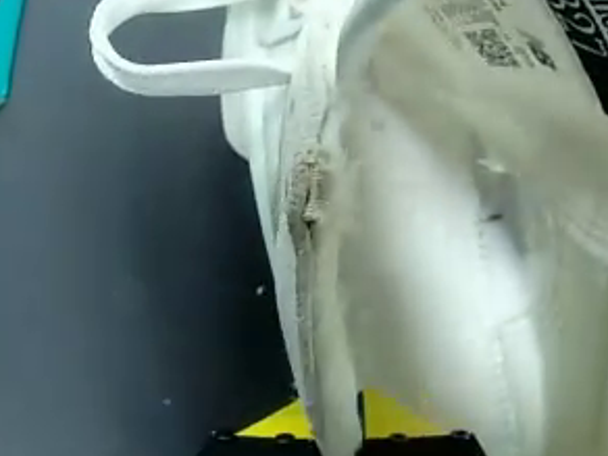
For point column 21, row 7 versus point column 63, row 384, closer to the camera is point column 63, row 384.
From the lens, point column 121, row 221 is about 17 cm away.
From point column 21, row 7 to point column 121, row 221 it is 16 cm.
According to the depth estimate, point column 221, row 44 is 19 cm from the camera.
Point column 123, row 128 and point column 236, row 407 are 12 cm apart.
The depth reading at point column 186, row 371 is 15 cm.
